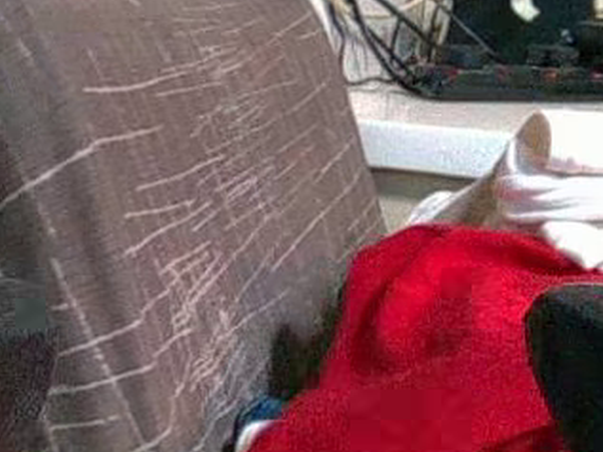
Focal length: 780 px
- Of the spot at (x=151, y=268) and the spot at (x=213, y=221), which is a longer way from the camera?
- the spot at (x=213, y=221)
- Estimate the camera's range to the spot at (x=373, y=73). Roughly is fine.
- around 0.83 metres
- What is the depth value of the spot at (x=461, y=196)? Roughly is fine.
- around 0.40 metres
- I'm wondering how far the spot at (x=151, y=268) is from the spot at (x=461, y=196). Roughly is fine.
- around 0.17 metres
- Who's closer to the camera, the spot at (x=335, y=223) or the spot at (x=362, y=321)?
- the spot at (x=362, y=321)
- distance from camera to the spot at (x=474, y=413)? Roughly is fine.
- around 0.26 metres
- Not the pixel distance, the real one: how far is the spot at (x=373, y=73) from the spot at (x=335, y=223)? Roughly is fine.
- around 0.35 metres
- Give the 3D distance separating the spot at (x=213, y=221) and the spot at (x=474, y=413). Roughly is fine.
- around 0.17 metres
